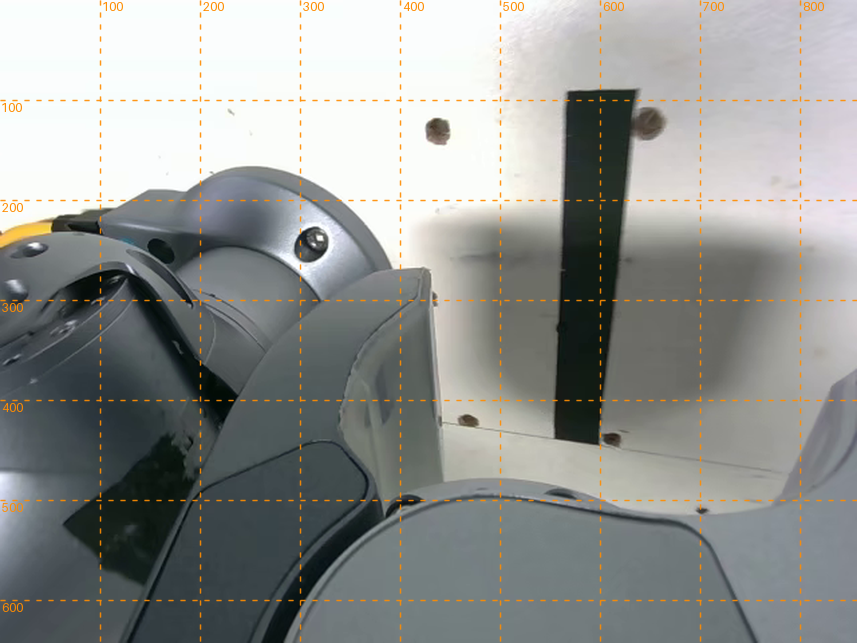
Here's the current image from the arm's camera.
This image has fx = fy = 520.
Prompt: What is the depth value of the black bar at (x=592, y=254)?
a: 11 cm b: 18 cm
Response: b: 18 cm

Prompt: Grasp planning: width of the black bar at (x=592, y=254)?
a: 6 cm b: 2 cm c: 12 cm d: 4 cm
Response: b: 2 cm

